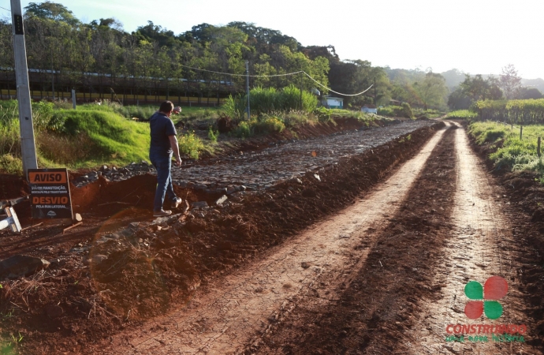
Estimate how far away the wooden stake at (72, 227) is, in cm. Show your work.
Opposite edges: (62, 232), (82, 221)
Real span ≈ 36.8 cm
Apparent span = √((82 - 62)² + (232 - 221)²) = 23 px
Focal length ≈ 420 px
Depth = focal length · real span / apparent span = 420 · 36.8 / 23 = 672.0 cm
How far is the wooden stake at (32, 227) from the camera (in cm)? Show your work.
Opposite edges: (21, 230), (43, 222)
Real span ≈ 38.3 cm
Apparent span = √((43 - 21)² + (230 - 222)²) = 23 px
Depth = focal length · real span / apparent span = 420 · 38.3 / 23 = 699.4 cm
